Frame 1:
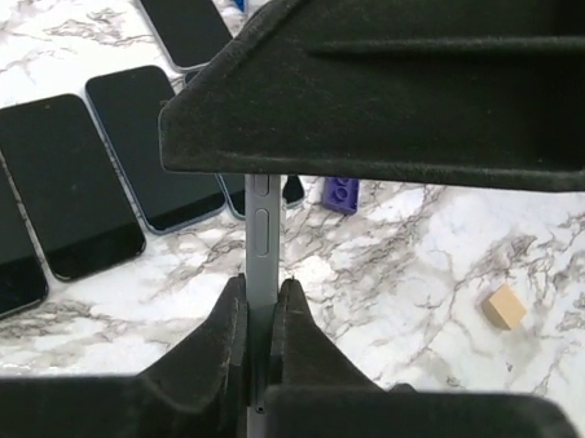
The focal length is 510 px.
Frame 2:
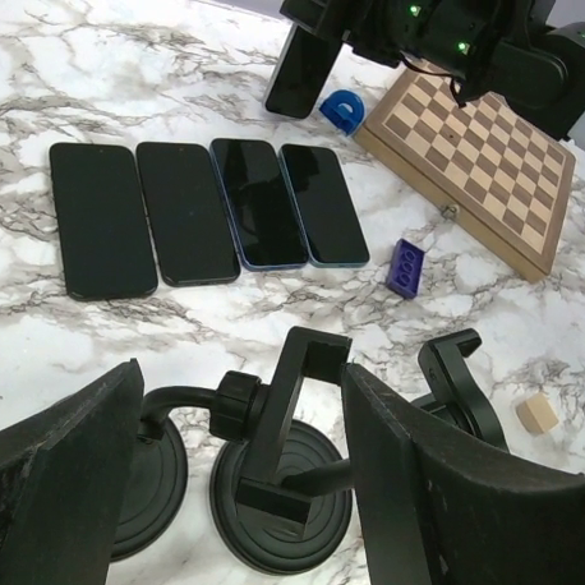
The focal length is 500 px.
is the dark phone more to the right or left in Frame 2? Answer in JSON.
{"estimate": "left"}
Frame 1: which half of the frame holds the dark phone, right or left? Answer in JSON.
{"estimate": "left"}
